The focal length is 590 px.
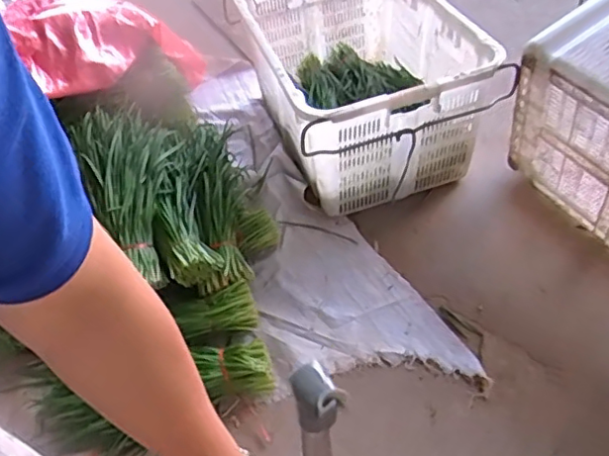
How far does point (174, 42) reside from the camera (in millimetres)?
1583

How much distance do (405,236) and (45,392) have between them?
83.7 cm

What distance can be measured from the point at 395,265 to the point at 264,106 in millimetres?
608

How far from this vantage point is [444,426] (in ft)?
3.576

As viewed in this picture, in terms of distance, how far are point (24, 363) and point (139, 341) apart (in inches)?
37.59

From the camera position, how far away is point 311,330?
1221 millimetres

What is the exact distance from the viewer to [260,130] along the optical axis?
1.587m

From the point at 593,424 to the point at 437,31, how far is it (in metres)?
0.877

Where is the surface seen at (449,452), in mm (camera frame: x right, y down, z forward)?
(245, 383, 1057)

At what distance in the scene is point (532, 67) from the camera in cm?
118.8

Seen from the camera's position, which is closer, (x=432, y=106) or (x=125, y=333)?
(x=125, y=333)

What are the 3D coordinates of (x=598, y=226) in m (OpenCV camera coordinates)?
(0.629, -0.007, 1.321)

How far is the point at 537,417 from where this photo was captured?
3.590ft

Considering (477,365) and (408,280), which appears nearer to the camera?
(477,365)

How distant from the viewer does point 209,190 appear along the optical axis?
1.285 m

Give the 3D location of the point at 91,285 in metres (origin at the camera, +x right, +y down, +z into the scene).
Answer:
(-0.128, 0.034, 0.347)

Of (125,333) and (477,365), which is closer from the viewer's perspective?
(125,333)

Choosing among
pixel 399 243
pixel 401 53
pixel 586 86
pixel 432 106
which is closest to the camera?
pixel 586 86

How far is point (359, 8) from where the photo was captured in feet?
5.343

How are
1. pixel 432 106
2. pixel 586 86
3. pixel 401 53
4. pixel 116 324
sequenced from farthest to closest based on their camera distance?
pixel 401 53, pixel 432 106, pixel 586 86, pixel 116 324

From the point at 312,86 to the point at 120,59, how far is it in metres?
0.504

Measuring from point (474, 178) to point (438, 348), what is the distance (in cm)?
53.8

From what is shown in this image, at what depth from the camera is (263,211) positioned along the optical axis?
1364 mm
